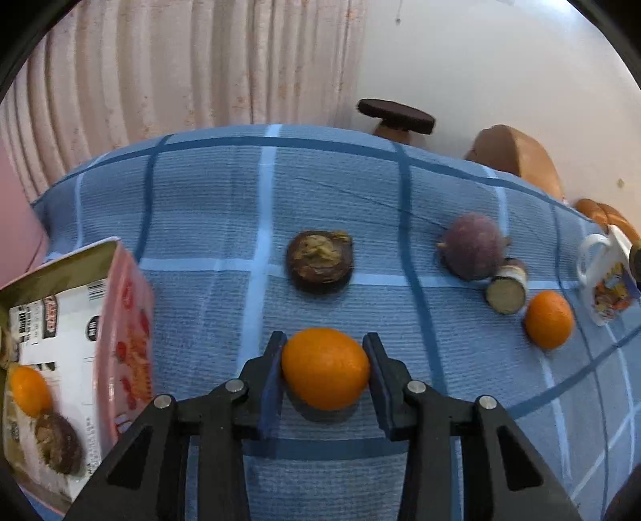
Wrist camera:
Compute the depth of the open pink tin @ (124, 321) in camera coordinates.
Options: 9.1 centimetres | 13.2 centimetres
9.1 centimetres
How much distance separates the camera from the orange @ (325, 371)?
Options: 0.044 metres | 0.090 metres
0.090 metres
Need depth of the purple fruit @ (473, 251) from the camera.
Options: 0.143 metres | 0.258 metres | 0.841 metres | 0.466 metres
0.143 metres
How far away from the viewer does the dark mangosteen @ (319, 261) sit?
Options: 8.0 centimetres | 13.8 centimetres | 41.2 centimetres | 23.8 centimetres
13.8 centimetres
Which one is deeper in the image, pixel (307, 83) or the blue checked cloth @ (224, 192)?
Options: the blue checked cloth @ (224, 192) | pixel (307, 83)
pixel (307, 83)
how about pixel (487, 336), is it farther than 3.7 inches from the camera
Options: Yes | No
Yes
